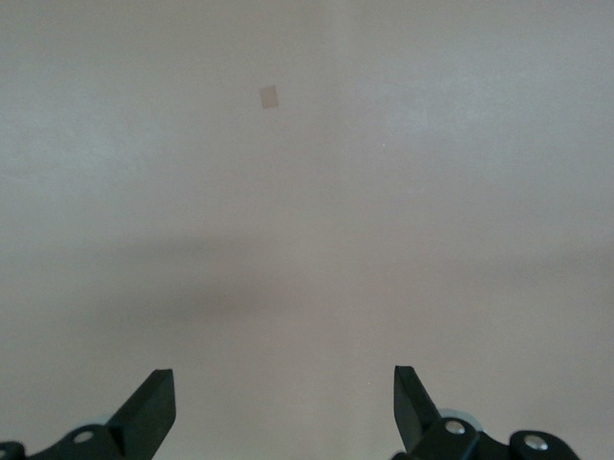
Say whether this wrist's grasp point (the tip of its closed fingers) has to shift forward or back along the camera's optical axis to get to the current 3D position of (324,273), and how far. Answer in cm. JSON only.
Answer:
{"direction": "forward", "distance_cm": 41.0}

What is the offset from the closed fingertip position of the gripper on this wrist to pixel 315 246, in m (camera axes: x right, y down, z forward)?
(0.018, -0.043, 0.401)

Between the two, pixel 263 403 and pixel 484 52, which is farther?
pixel 263 403

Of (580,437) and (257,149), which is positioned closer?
(257,149)

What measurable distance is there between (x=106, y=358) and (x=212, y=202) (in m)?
0.321

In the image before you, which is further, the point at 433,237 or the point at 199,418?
the point at 199,418

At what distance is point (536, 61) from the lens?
50.7 centimetres

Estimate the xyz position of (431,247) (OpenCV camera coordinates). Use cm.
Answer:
(18.4, 2.1, 56.5)

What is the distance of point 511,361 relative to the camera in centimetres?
60.6

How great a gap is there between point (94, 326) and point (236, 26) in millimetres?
506

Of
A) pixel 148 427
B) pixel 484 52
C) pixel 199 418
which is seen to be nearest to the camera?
pixel 148 427

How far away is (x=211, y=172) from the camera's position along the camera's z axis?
54.2 centimetres

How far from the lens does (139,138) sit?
53.2cm

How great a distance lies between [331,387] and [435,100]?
476 millimetres

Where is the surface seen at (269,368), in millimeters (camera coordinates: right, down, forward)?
(-67, 221, 610)

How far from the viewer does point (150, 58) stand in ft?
1.669

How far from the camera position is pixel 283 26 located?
499 mm

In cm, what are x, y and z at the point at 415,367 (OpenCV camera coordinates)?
(17.4, 22.0, 60.9)

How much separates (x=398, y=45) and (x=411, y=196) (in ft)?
0.687

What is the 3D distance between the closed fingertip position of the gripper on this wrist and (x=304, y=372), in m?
0.478

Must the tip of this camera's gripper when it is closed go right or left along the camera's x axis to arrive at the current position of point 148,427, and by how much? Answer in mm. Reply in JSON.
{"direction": "left", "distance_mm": 45}

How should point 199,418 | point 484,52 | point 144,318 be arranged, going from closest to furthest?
point 484,52 → point 144,318 → point 199,418

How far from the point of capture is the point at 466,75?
0.512 meters

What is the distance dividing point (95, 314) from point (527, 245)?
685 mm

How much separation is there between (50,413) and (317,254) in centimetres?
53.4

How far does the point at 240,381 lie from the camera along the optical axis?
2.022 feet

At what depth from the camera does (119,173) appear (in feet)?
1.780
